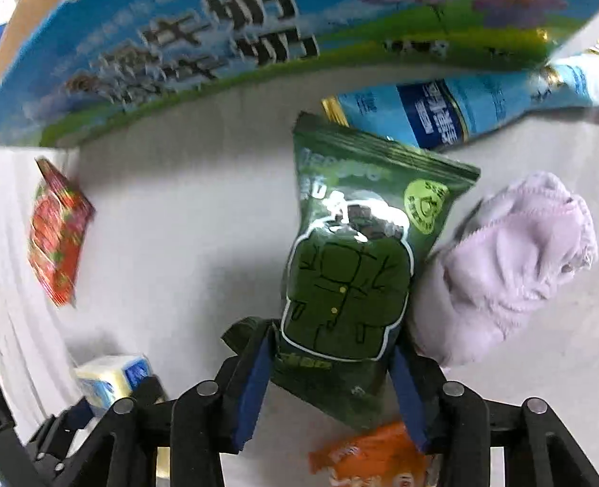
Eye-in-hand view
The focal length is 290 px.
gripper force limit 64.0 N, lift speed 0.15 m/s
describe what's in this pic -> A black two-fingered gripper is around a dark green snack packet on a pale cloth surface, with other small packets, a bunched-up cloth and a carton box nearby.
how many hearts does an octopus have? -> three
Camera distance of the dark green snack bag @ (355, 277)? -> I'd say 4.1 in.
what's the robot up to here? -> picking up a snack packet
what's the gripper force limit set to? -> 64.0 N
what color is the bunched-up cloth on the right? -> pale purple
